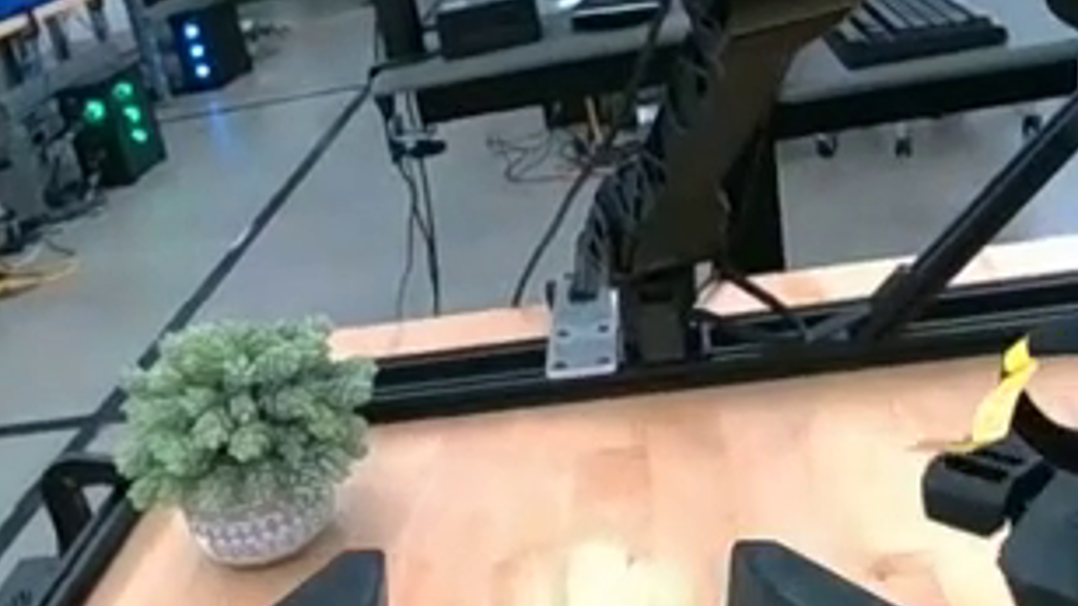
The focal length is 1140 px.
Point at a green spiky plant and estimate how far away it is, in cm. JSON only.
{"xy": [243, 401], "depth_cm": 64.4}
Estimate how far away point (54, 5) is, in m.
4.946
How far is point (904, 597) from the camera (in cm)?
55.9
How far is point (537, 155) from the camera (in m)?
4.318
